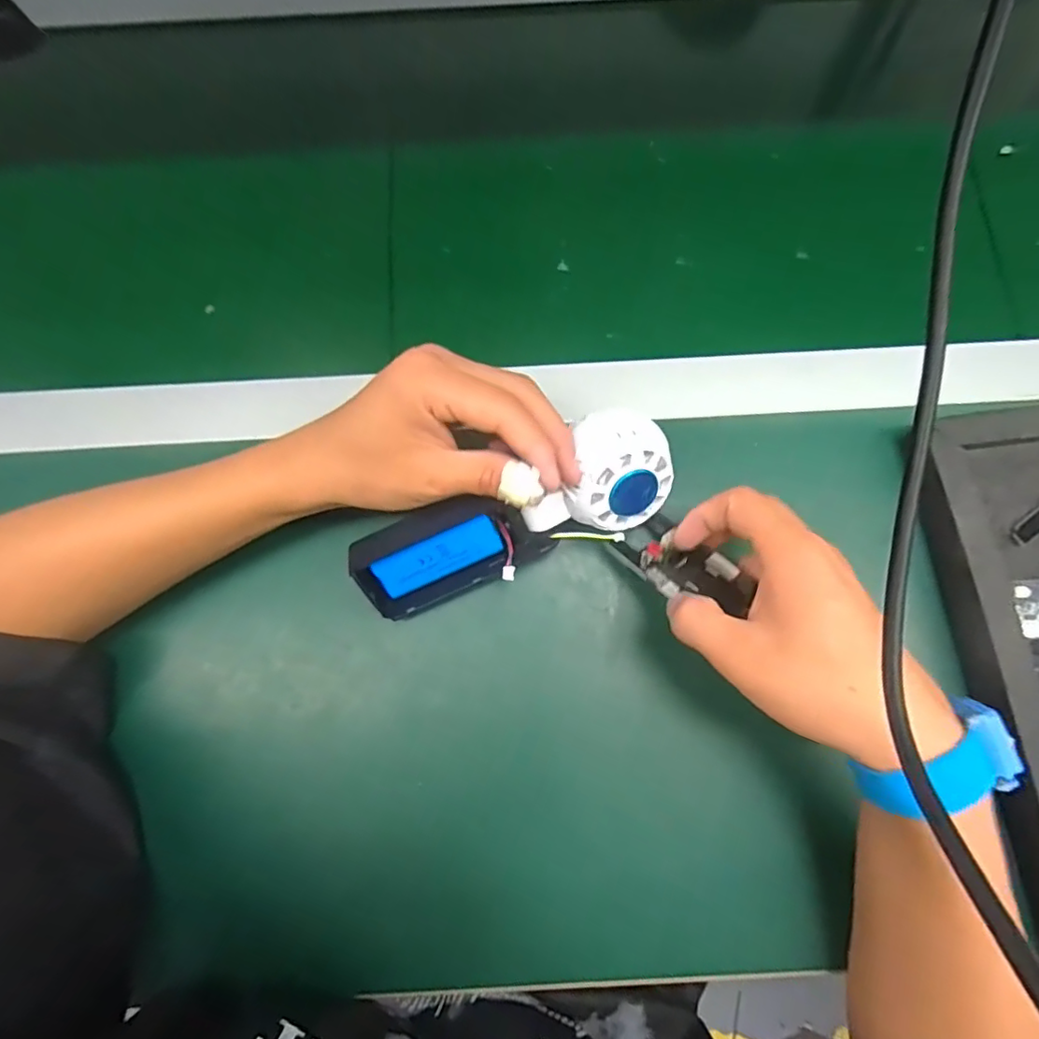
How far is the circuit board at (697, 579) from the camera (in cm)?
30.1
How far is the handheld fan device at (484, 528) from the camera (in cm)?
30.7
